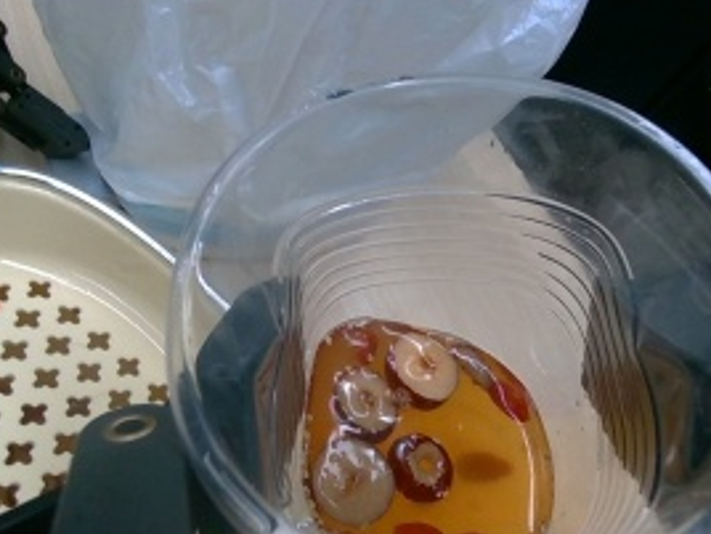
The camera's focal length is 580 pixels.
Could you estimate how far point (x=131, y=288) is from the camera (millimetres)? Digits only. 193
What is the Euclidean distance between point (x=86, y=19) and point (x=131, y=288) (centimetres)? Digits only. 13.2
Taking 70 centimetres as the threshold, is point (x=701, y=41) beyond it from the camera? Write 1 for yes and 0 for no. 1
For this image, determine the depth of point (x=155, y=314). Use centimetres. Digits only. 19.4
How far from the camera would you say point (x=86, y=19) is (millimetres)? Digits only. 252
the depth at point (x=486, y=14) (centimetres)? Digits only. 22.9
